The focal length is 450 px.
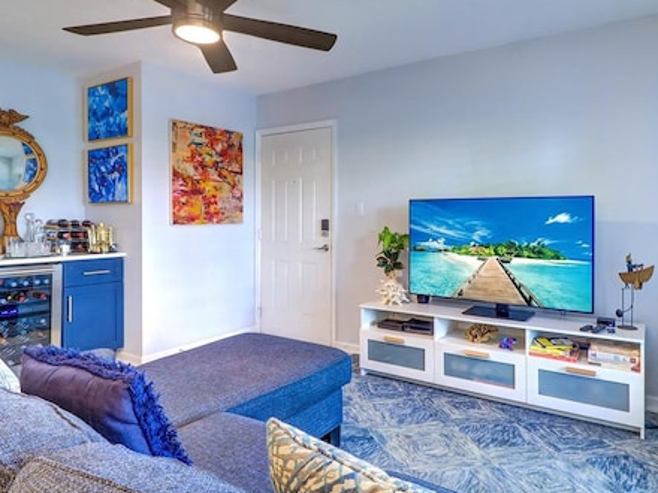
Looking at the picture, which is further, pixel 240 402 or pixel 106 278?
pixel 106 278

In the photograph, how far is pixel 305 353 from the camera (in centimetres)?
219

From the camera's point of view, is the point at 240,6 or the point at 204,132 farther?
the point at 204,132

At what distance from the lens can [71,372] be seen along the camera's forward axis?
1.14m

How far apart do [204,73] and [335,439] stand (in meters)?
3.01

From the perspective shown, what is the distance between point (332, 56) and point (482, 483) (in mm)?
2836

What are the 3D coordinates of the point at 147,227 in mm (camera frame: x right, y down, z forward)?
(-1384, -151, 3616)

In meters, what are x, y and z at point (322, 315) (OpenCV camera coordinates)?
(-0.05, 0.61, 4.03)

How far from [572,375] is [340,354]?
132cm

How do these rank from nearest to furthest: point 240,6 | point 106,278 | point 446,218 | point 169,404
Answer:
point 169,404 → point 240,6 → point 446,218 → point 106,278

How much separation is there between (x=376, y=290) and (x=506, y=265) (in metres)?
1.18

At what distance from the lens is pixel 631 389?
2.23 metres

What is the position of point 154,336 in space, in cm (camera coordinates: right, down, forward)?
(-134, 70, 370)

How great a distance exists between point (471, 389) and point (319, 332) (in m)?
1.60

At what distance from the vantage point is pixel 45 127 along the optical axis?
12.7 ft

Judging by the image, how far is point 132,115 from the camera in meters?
3.58

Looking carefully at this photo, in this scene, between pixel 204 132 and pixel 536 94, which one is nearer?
pixel 536 94

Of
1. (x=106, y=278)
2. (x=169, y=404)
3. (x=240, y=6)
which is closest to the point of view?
(x=169, y=404)

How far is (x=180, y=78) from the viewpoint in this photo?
3.75 m

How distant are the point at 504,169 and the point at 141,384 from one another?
2683 mm

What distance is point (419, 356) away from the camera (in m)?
2.99

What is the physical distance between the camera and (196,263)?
3983 mm

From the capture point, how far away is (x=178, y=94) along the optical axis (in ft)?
12.3
